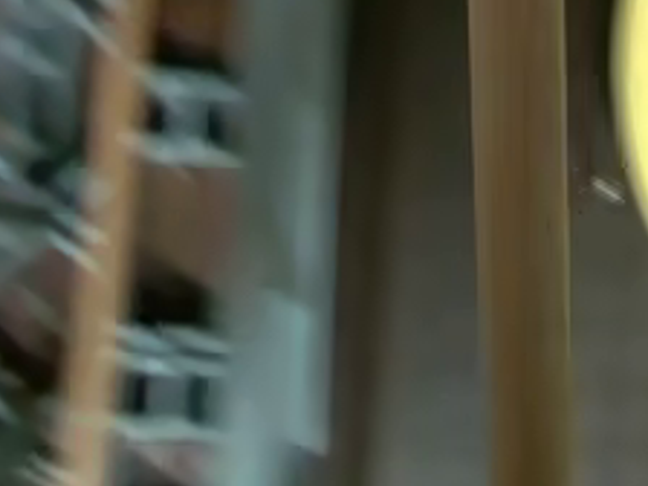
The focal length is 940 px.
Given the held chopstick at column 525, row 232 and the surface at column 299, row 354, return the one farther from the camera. surface at column 299, row 354
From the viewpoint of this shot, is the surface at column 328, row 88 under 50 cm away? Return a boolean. true
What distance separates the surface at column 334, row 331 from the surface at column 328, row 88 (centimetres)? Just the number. 6.2
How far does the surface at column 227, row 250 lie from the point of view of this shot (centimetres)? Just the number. 24.6
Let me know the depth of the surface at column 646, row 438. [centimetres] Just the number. 25.0
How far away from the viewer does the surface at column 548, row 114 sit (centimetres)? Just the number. 7.0
